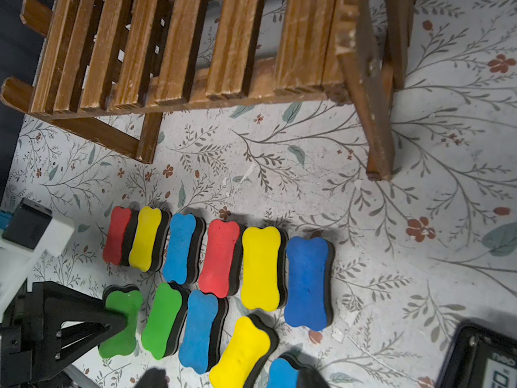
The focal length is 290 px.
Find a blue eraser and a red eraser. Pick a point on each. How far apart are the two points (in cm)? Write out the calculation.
Blue eraser: pixel (309, 255), depth ≈ 24.9 cm
Red eraser: pixel (222, 258), depth ≈ 29.4 cm
Gap in the image plane ≈ 7.6 cm
Depth gap = 29.4 - 24.9 = 4.5 cm
Total distance = √(gap in the image plane² + depth gap²) = √(7.6² + 4.5²) = 8.8 cm
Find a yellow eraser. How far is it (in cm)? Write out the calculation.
Position in the image: (254, 342)
Opposite edges: (224, 350), (260, 370)
Size in the image = √((260 - 224)² + (370 - 350)²) = 41 px
Real size ≈ 3.6 cm
Depth = focal length · real size / size in the image = 290 · 3.6 / 41 = 25.5 cm
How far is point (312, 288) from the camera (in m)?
0.243
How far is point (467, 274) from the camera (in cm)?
21.0
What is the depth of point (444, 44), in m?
0.241
